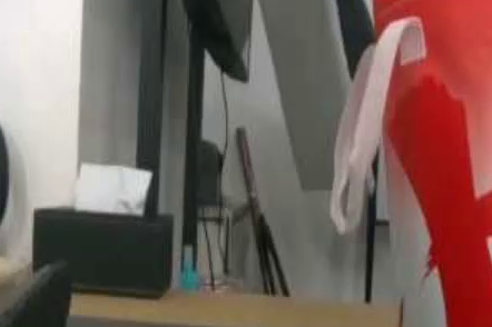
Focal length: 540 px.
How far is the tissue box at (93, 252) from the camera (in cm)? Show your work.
True size: about 21.4 cm
Endpoints: (34, 248), (171, 258)
Size in pixels = sqrt((171 - 34)^2 + (258 - 248)^2) = 137 px
Distance = focal length * true size / size in pixels = 540 * 21.4 / 137 = 84.4 cm
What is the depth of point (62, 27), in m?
0.950
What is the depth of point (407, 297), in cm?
46.1
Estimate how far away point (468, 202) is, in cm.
37.0
